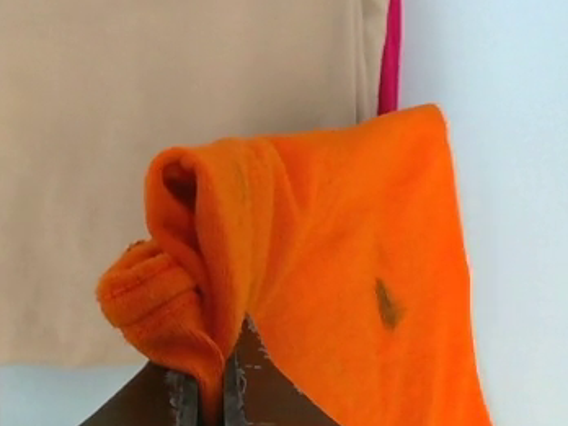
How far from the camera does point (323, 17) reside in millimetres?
332

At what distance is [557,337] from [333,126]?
146 millimetres

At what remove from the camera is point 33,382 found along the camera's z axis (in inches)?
15.08

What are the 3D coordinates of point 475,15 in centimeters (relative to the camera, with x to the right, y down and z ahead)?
(9.5, -9.8, 33.5)

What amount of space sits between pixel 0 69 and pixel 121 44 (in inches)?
2.89

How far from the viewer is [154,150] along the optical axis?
343 mm

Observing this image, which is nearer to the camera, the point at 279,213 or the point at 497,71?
the point at 279,213

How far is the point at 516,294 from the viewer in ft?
1.029

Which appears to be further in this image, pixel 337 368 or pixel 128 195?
pixel 128 195

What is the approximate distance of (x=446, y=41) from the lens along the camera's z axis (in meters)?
0.337

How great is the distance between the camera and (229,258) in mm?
112

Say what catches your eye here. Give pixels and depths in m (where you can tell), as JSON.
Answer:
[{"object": "folded tan t-shirt", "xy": [150, 103], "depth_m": 0.350}, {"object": "orange cloth", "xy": [363, 279]}]

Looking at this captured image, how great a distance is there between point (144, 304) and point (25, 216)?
273 mm

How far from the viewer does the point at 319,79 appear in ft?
1.094

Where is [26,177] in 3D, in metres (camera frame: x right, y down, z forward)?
(-0.145, -0.020, 0.349)

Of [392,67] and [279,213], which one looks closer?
[279,213]

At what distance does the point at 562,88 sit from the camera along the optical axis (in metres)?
0.321

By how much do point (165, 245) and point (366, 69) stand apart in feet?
0.750
